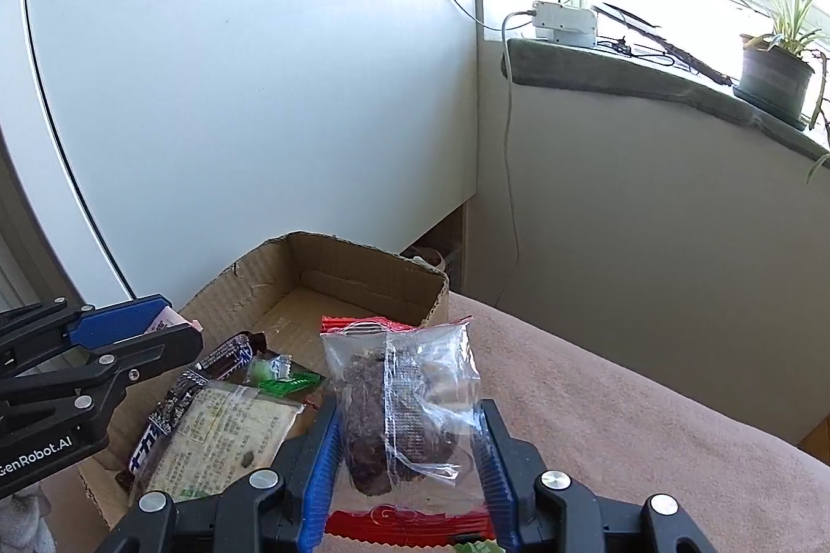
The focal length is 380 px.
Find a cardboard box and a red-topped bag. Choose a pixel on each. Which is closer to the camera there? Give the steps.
Cardboard box: at (298, 277), depth: about 35.1 cm
Red-topped bag: at (407, 385), depth: about 10.4 cm
Comparison: 10.4 < 35.1
Closer to the camera: red-topped bag
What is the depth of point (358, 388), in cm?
10.7
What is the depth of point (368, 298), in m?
0.32
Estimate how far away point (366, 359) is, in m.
0.11
